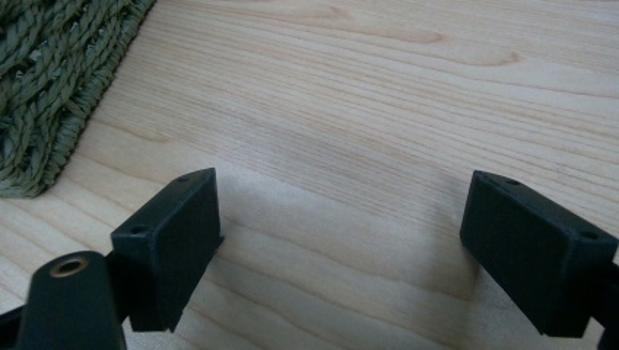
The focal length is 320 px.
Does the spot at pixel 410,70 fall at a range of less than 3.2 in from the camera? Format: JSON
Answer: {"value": false}
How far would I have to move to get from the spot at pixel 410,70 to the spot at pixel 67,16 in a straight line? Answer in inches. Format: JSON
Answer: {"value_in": 5.1}
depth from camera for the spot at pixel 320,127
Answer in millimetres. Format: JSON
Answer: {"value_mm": 122}
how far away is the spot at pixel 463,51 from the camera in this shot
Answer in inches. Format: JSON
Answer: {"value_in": 5.5}
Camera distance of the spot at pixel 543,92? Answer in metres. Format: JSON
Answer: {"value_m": 0.129}
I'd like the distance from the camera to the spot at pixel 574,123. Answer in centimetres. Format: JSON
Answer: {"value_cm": 12.2}
